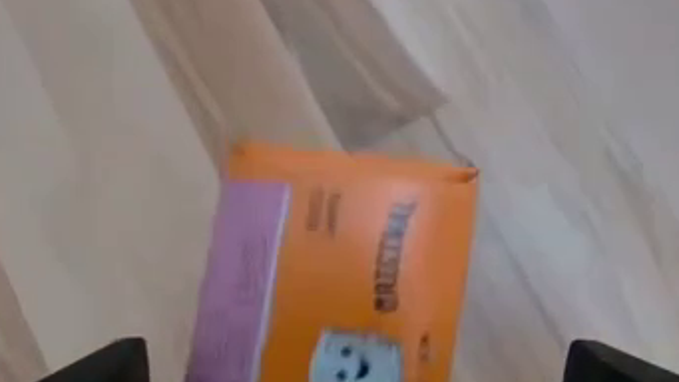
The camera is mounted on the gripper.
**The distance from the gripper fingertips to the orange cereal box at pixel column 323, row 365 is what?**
13 millimetres.

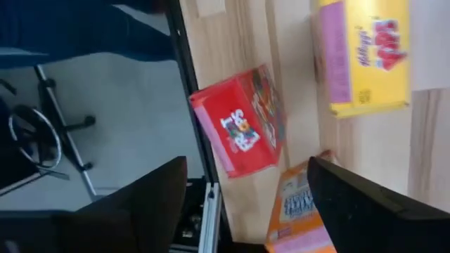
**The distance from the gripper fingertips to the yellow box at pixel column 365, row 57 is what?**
87 millimetres.

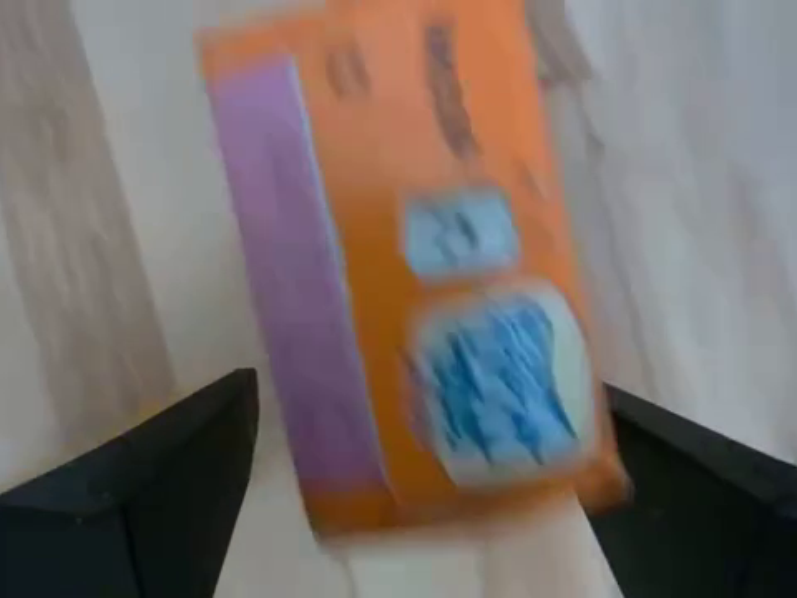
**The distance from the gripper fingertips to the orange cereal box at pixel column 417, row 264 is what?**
46 millimetres.

